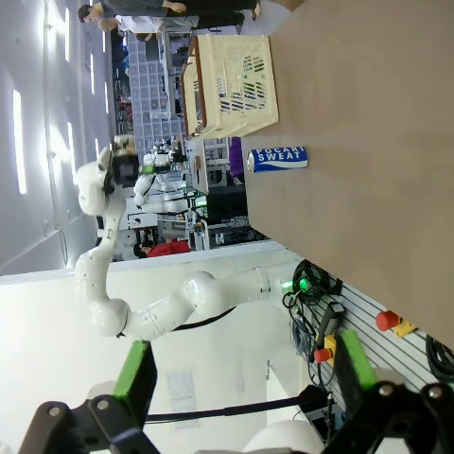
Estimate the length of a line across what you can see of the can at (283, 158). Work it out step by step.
True size ≈ 13.9 cm
Endpoints: (247, 161), (308, 157)
Size in the image = √((308 - 247)² + (161 - 157)²) = 61 px
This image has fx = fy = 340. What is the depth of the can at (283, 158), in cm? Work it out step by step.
Depth = focal length × true size / size in the image = 340 × 13.9 / 61 = 77.5 cm
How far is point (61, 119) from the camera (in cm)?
414.7
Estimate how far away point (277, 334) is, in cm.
230.1
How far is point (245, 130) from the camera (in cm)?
103.4
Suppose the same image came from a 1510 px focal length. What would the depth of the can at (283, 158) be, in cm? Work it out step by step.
Depth = focal length × true size / size in the image = 1510 × 13.9 / 61 = 344.1 cm
